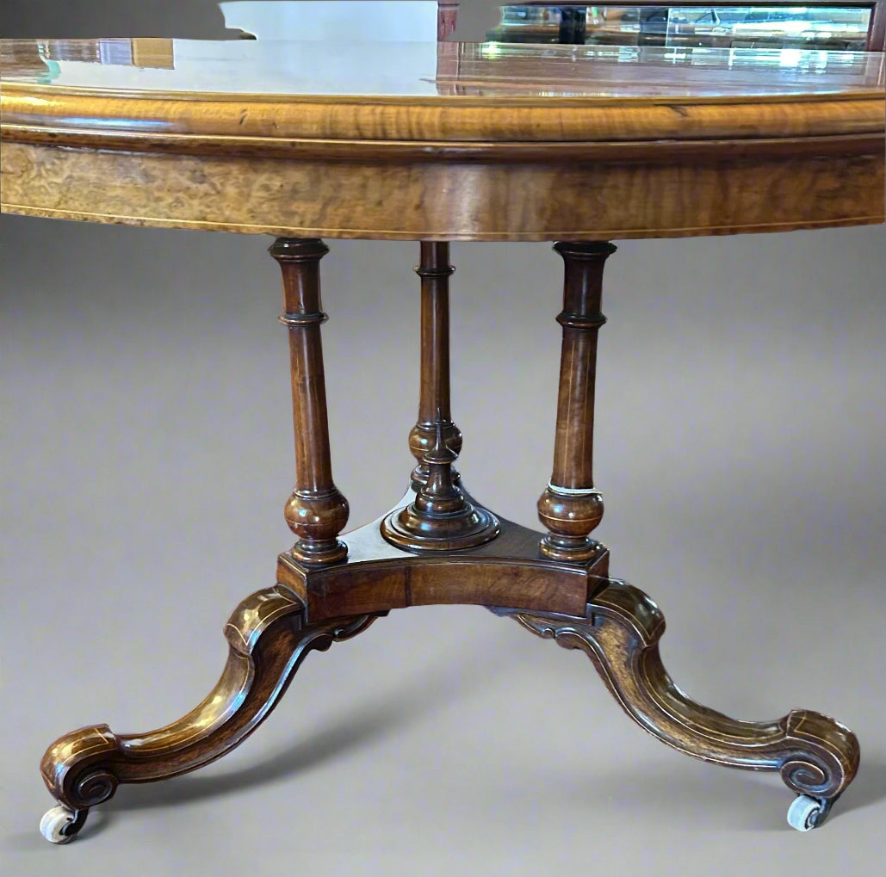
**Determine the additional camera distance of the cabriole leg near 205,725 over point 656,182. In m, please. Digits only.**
0.45

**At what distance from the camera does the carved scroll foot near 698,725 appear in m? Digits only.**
1.98

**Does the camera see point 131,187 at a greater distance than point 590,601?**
no

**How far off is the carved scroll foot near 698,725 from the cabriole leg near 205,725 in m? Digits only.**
0.49

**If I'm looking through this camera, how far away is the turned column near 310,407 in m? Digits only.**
1.91

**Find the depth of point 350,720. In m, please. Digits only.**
2.14

